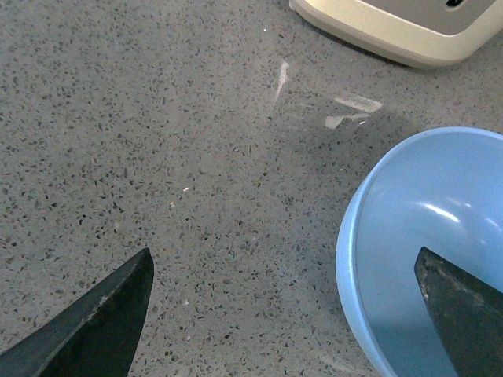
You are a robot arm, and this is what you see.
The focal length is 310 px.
Ignoring sideways offset, the blue bowl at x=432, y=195 is ahead of the fingertips along the gripper's pointing direction by 8 cm.
The left/right gap between the gripper fingers and the blue bowl measures 10 cm right.
